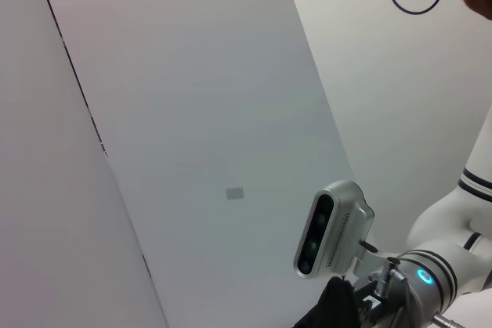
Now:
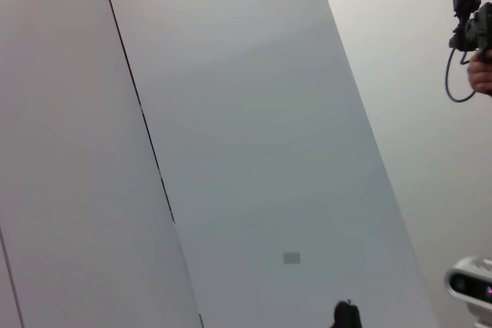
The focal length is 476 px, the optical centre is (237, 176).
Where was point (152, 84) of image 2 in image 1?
[72, 9]
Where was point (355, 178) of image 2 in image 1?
[297, 108]
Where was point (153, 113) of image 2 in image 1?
[75, 42]
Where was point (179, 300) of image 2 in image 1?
[120, 243]
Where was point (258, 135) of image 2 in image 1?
[195, 65]
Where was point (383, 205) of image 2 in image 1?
[325, 135]
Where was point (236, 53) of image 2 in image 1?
out of view
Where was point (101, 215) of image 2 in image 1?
[24, 159]
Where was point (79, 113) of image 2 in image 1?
out of view
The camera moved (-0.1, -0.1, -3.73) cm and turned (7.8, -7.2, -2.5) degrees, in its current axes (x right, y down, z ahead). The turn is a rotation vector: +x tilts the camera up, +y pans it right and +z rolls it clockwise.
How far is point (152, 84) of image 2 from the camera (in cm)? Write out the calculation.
Match in image 1: (72, 9)
Lens distortion: small
Without the rotation = (72, 9) rotated by (-7.8, 7.2, 2.5) degrees = (147, 78)
Parallax in y = 78 − 84 = -6 px, too small to triangulate
Depth by eye ≈ 95.7 cm
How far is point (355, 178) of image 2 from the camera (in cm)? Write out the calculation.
Match in image 1: (297, 108)
Lens distortion: small
Without the rotation = (297, 108) rotated by (-7.8, 7.2, 2.5) degrees = (360, 177)
Parallax in x = 360 − 355 = 5 px, too small to triangulate
Depth by eye ≈ 84.9 cm
